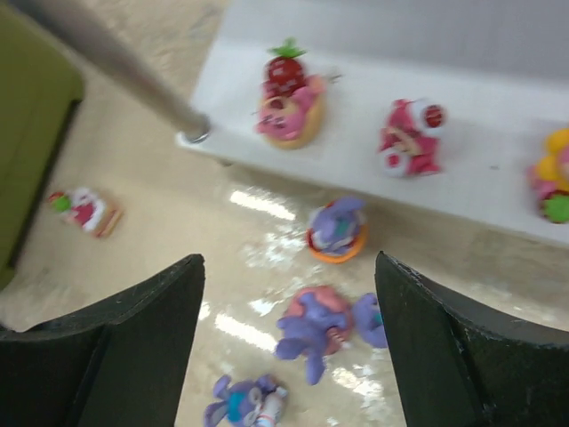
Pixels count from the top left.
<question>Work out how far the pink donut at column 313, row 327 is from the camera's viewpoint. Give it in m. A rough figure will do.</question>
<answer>0.28 m</answer>
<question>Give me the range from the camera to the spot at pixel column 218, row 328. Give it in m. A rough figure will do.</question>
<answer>0.35 m</answer>
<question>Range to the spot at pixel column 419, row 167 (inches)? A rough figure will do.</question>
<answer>10 in</answer>
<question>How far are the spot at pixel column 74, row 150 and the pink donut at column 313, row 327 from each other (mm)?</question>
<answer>392 mm</answer>
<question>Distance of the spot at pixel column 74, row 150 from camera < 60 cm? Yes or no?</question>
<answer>yes</answer>
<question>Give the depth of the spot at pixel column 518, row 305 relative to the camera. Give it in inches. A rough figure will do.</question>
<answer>11 in</answer>
